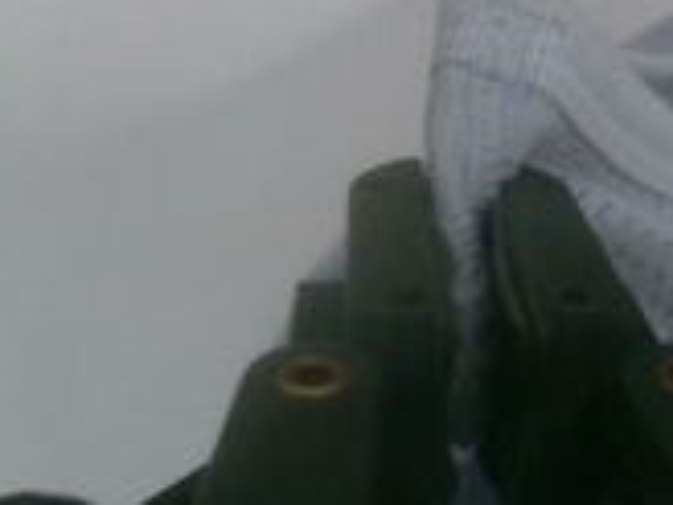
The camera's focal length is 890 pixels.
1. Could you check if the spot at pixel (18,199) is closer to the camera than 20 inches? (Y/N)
Y
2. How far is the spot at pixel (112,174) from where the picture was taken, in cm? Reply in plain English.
The camera sees the spot at pixel (112,174) at a depth of 28.4 centimeters.
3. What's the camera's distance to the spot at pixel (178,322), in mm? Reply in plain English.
The camera is separated from the spot at pixel (178,322) by 271 millimeters.
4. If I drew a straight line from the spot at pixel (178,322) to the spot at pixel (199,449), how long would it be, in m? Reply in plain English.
A string stretched from the spot at pixel (178,322) to the spot at pixel (199,449) would measure 0.038 meters.
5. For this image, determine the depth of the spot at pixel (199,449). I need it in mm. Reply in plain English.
The distance between the lens and the spot at pixel (199,449) is 259 millimeters.
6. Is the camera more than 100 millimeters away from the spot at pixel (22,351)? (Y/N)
Y
